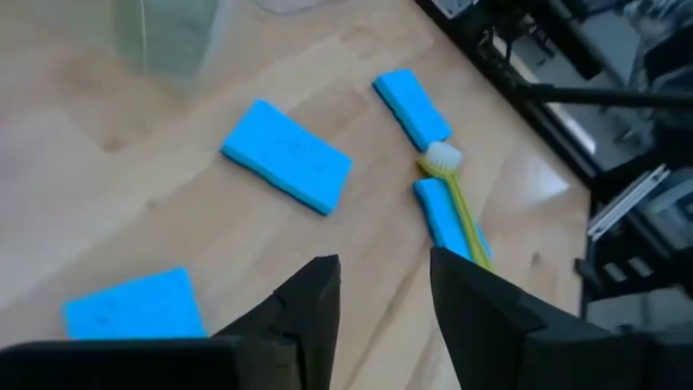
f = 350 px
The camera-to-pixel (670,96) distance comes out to 49.9 cm.
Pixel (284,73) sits 36.3 cm from the camera.
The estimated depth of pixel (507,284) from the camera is 7.8 cm.
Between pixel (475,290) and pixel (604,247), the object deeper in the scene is pixel (604,247).
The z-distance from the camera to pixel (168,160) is 26.0 cm.
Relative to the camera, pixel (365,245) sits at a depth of 31.9 cm.
